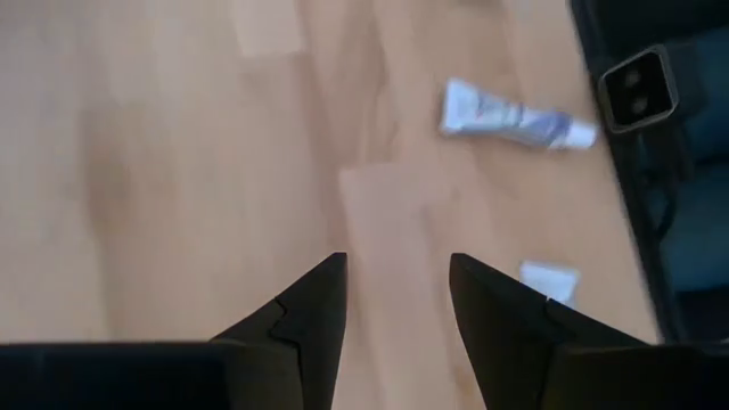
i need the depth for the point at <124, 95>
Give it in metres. 0.213 metres or so.
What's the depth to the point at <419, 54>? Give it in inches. It's about 9.7 inches away.
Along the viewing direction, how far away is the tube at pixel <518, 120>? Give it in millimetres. Roughly 231 millimetres from the viewpoint.
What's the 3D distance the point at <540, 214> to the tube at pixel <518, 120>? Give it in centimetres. 6.6 centimetres
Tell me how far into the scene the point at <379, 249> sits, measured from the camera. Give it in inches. Around 8.9 inches.
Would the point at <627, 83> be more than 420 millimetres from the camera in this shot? no
